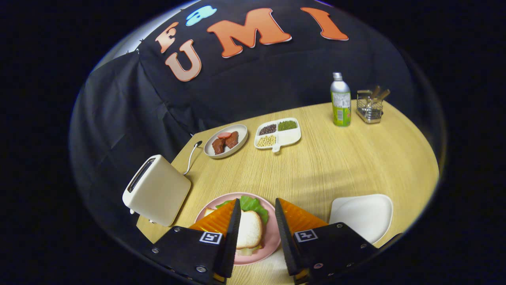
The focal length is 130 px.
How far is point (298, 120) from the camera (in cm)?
46.9
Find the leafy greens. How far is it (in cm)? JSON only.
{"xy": [253, 205], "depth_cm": 23.4}
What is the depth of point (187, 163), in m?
0.527
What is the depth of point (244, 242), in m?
0.163
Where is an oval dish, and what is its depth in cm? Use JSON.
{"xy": [226, 141], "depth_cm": 50.7}
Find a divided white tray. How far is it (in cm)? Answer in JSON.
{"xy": [278, 134], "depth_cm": 42.2}
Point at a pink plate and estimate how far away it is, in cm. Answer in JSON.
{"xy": [273, 233], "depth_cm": 17.9}
